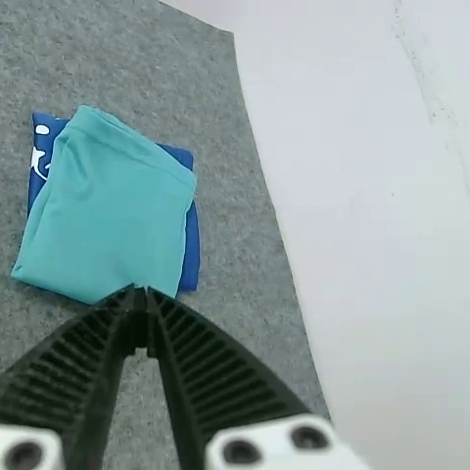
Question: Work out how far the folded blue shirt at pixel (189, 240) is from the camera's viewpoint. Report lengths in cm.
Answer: I'd estimate 46.3 cm.

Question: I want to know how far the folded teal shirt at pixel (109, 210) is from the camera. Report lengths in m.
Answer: Close to 0.384 m.

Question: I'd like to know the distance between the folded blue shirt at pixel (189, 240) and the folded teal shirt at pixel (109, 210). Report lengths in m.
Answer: Looks like 0.111 m.

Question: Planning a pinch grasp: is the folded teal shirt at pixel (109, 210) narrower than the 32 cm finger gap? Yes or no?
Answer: yes

